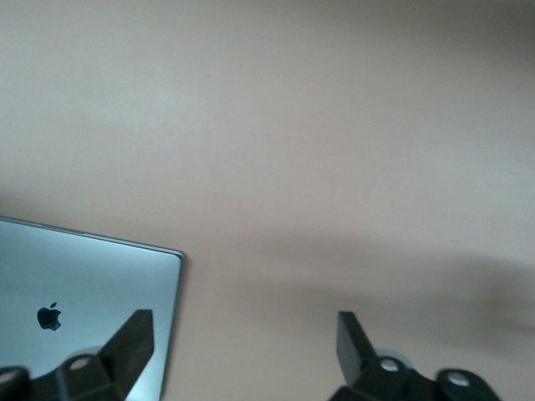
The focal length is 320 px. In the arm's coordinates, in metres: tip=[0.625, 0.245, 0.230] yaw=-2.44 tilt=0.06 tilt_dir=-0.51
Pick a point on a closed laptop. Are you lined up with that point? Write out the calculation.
Closed laptop: pixel (83, 301)
Where the gripper would land: (262, 238)
Error right in the picture ≈ -0.224 m
Error up in the picture ≈ -0.073 m
Picture right, in the arm's axes = (cos(yaw), sin(yaw)) = (cos(-2.44), sin(-2.44)) = (-0.764, -0.645)
Picture up, in the arm's axes = (-sin(yaw), cos(yaw)) = (0.645, -0.764)
Move = error right × picture right + error up × picture up = -0.224 × (-0.764, -0.645) + (-0.073) × (0.645, -0.764) = (0.124, 0.200) m
New position = tip + move = (0.625, 0.245) + (0.124, 0.200) = (0.749, 0.445) m
Length of the move = √(0.124² + 0.200²) = 0.235 m
Lined up (within 0.02 m)? 0.235 ≥ 0.02, so no
